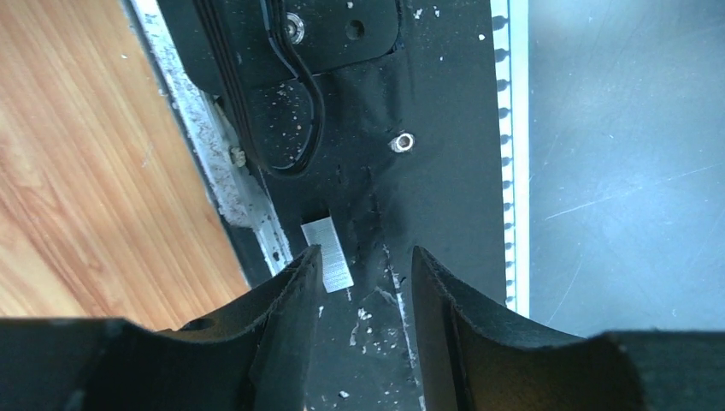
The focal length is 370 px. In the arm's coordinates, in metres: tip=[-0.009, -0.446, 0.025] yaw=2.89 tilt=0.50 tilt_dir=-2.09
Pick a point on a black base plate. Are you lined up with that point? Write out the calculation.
Black base plate: at (445, 171)
Spot straight below the gripper: (362, 239)
Gap right in the image ≈ 0.034 m
Gap up in the image ≈ 0.030 m
Image right, in the arm's axes = (cos(yaw), sin(yaw)) = (cos(2.89), sin(2.89)) = (-0.969, 0.249)
Image up, in the arm's axes = (-sin(yaw), cos(yaw)) = (-0.249, -0.969)
Move = gap right × image right + gap up × image up = 0.034 × (-0.969, 0.249) + 0.030 × (-0.249, -0.969) = (-0.040, -0.021) m
Target = tip + move = (-0.009, -0.446) + (-0.040, -0.021) = (-0.049, -0.467) m
Length of the move = √((-0.040)² + (-0.021)²) = 0.045 m
Lined up (within 0.02 m)? 0.045 ≥ 0.02, so no
